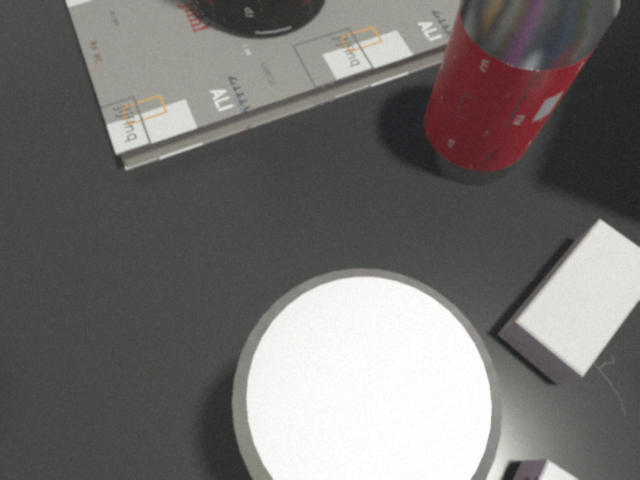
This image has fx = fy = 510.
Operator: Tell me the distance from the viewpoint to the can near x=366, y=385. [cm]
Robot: 12.2 cm.
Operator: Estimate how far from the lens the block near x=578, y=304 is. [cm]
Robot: 23.1 cm.
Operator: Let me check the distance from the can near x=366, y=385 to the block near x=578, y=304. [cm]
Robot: 15.2 cm.
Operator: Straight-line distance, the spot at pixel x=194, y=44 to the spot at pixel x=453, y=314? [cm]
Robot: 24.7 cm.
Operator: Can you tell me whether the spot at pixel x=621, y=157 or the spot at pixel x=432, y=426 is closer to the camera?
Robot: The spot at pixel x=432, y=426.
